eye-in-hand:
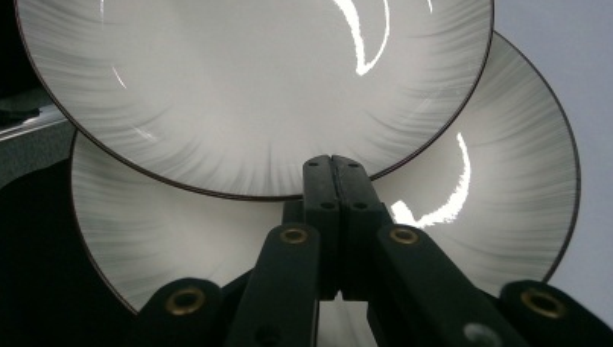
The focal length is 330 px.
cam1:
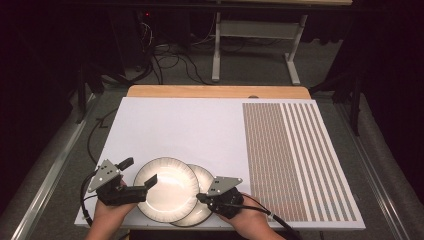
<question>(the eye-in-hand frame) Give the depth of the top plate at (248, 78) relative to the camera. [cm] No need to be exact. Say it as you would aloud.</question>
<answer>Seventeen centimetres.</answer>
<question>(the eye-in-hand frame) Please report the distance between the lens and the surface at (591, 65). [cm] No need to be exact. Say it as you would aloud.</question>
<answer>Nineteen centimetres.</answer>
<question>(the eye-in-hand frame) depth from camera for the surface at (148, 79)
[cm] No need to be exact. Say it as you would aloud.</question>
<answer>Sixteen centimetres.</answer>
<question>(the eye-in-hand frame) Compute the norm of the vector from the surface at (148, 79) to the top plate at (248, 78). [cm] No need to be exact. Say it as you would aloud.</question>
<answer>Five centimetres.</answer>
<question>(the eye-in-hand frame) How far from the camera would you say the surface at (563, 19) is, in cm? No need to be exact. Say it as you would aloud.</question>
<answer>Twenty-one centimetres.</answer>
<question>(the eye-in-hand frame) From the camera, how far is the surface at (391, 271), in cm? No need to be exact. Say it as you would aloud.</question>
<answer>Six centimetres.</answer>
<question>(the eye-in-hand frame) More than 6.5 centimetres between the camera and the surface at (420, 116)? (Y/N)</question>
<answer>Y.</answer>
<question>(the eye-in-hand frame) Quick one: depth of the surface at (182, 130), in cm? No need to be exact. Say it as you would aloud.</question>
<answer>Sixteen centimetres.</answer>
